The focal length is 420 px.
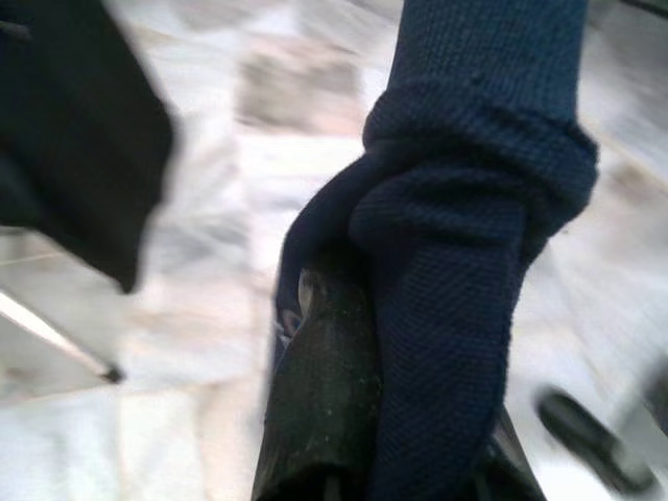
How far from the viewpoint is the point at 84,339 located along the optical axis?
0.82 metres

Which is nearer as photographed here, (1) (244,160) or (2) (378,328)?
(2) (378,328)

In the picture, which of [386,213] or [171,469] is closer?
[386,213]

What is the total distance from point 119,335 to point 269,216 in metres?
0.38

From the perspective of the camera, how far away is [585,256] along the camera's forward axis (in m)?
0.83

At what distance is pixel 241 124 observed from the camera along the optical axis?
1.02m

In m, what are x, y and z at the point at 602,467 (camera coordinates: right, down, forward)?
(0.403, 0.329, 0.631)

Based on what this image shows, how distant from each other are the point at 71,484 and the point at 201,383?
10.61 inches

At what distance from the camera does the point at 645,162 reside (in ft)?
2.99

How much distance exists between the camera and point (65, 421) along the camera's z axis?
29.95 inches

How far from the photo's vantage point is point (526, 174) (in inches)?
2.27

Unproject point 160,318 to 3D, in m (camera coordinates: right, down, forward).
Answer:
(-0.354, 0.135, 0.826)

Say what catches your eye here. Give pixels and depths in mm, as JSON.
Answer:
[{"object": "bunched navy cloth", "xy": [449, 293], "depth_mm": 55}]

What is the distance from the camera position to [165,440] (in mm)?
728

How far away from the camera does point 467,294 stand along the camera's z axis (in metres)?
0.05

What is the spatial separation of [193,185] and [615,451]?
933mm

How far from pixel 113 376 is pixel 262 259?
0.35 m

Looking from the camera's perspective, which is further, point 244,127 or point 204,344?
point 244,127
